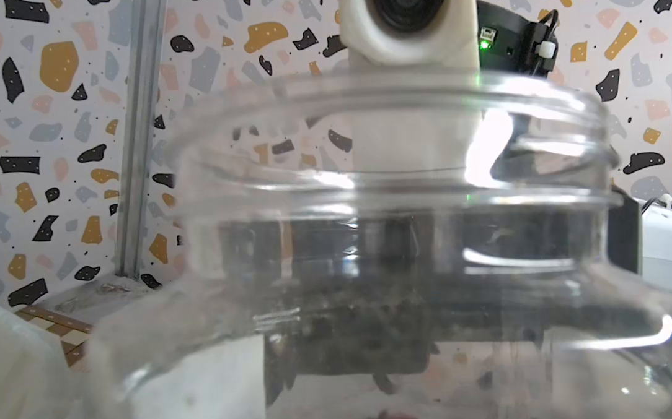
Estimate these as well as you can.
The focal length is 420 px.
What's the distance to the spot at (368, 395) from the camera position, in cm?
I'd estimate 5.8 cm.
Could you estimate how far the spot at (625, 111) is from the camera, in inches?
I'd estimate 21.6 in.
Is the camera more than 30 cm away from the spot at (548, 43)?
nope
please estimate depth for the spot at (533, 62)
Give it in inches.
The depth is 7.6 in.
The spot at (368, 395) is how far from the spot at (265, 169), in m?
0.042 m or so.
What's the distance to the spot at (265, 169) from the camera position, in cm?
It's 8.0 cm away.
